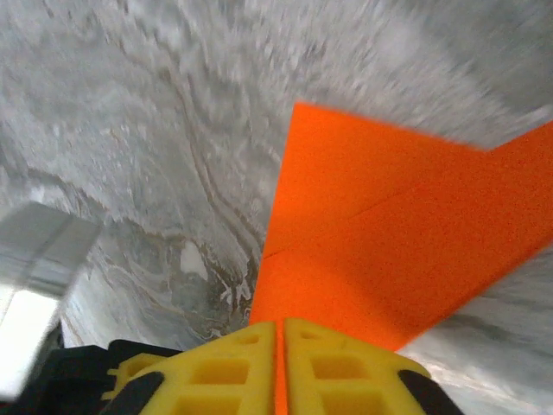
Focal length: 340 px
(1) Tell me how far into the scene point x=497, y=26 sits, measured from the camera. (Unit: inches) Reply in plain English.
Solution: The camera is separated from point x=497, y=26 by 3.1 inches.
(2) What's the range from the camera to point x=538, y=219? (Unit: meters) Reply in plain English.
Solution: Looking through the camera, point x=538, y=219 is about 0.078 meters away.
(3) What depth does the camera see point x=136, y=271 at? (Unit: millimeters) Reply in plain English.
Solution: The camera sees point x=136, y=271 at a depth of 205 millimeters.
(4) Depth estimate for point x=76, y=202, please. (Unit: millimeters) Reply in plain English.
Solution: The depth of point x=76, y=202 is 251 millimeters.
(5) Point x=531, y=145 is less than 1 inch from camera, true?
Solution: No.
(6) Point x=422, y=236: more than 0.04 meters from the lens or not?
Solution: Yes.
